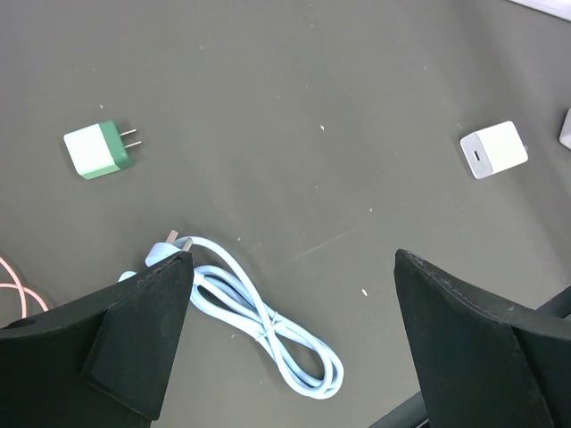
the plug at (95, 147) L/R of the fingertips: Left
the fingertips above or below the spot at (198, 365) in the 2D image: Above
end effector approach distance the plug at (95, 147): 16 centimetres
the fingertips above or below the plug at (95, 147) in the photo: Below
